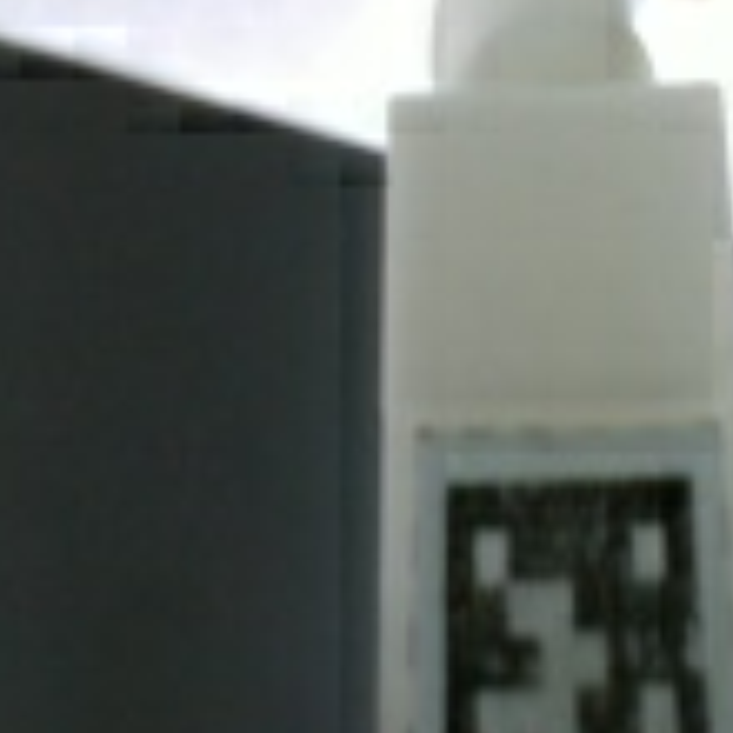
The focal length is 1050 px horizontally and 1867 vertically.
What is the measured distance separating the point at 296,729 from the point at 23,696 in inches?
2.76

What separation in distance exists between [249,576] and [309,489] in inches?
0.98

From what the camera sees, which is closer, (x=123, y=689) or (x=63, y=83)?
(x=63, y=83)

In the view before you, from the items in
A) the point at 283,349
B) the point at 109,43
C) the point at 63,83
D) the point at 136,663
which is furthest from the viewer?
the point at 136,663

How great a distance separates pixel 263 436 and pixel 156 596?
0.045 meters

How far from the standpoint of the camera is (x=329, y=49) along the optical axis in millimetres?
158

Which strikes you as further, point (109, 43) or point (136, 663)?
point (136, 663)

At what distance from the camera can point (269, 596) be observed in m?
0.270

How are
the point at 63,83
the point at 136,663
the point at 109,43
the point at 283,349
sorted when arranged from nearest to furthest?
the point at 109,43, the point at 63,83, the point at 283,349, the point at 136,663

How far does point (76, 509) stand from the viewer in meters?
0.255

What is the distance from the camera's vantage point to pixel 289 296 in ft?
0.734

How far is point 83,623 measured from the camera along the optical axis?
0.275 m

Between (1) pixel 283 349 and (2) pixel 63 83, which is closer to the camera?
(2) pixel 63 83

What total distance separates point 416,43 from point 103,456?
11.8 centimetres

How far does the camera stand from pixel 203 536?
0.852 feet

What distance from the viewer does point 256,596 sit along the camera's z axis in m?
0.270

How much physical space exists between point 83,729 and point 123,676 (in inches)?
0.77

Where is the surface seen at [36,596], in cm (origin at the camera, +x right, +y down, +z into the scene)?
(-7.9, 3.2, 27.0)

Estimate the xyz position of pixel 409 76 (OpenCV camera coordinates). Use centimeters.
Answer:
(0.7, -2.5, 15.9)

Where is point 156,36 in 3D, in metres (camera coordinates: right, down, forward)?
(-0.030, -0.027, 0.157)

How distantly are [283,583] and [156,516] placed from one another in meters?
0.032

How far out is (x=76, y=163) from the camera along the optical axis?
0.689ft

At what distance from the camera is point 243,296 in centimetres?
22.4
